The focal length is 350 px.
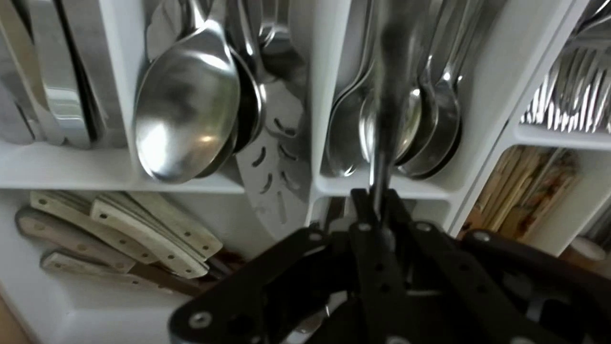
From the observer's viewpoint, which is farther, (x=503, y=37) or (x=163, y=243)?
(x=163, y=243)

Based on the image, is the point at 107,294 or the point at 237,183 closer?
the point at 237,183

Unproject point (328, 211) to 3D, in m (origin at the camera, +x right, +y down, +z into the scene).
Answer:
(0.018, 0.035, 0.316)

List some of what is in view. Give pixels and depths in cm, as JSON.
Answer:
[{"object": "silver spoon", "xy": [391, 86], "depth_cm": 14.4}, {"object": "big shiny spoon", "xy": [186, 102], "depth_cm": 20.1}]

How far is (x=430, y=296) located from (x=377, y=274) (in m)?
0.016

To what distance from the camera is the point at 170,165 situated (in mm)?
206

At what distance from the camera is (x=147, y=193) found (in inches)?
10.93

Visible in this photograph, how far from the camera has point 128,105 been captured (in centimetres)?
20.3

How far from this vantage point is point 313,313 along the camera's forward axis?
4.71 inches

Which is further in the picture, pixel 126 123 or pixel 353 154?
pixel 353 154

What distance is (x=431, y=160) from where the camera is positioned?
25.4 cm

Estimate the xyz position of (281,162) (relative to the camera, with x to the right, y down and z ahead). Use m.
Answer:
(-0.018, -0.007, 0.240)

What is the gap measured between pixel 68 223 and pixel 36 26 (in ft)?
0.522

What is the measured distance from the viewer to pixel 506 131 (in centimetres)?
23.4

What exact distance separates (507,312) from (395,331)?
27 mm

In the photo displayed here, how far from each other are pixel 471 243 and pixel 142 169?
0.193 meters

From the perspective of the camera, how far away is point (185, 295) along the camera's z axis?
36.5 centimetres

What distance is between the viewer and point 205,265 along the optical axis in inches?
13.02
